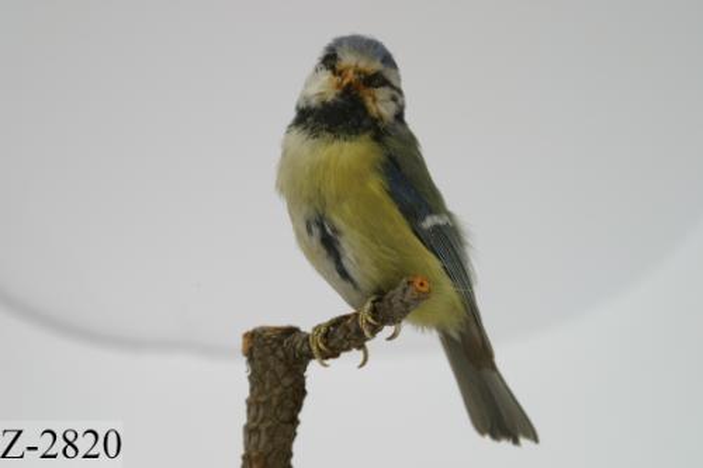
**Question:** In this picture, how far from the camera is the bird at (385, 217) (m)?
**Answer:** 0.323 meters.

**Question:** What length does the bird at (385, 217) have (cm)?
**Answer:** 10.3 centimeters.

